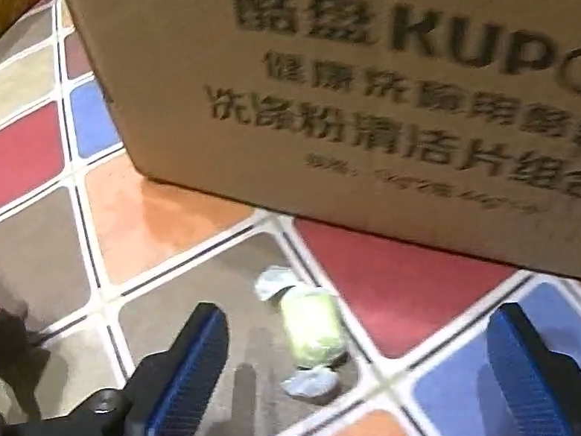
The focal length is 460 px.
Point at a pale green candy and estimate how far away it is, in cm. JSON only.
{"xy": [311, 314], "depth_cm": 14.1}
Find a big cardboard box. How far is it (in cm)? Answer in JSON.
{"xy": [526, 12], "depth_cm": 8.4}
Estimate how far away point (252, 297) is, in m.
0.15
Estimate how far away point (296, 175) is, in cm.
14.9
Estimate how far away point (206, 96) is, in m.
0.13
